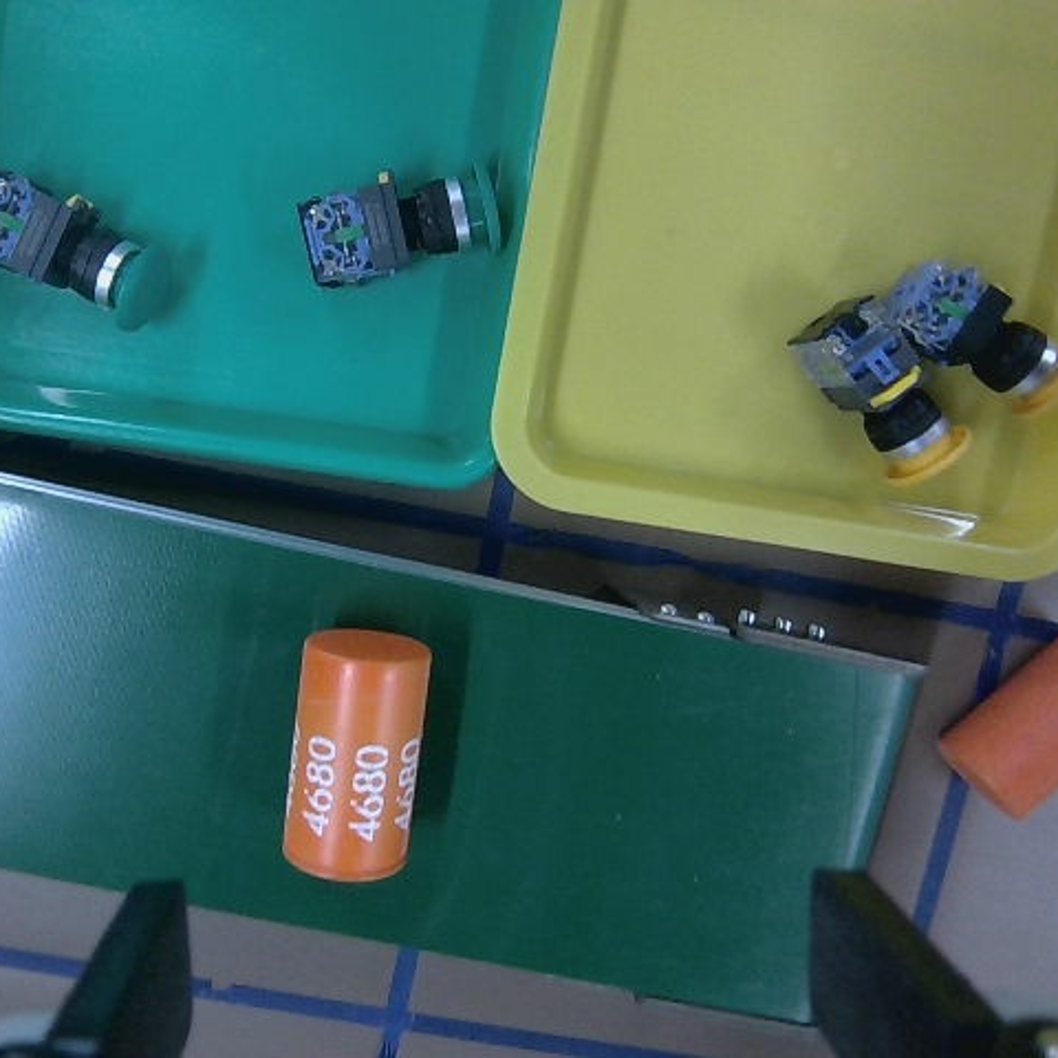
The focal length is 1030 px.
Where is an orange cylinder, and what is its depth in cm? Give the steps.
Position in the image: (364, 677)
Edges: (339, 881), (370, 631)
Size in pixels = √((370 − 339)² + (881 − 631)²) = 252 px
True size ≈ 8.9 cm
Distance from the camera = focal length × true size ÷ size in pixels = 1030 × 8.9 ÷ 252 = 36.4 cm
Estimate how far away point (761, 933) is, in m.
0.404
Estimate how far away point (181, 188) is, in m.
0.429
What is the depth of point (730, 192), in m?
0.435
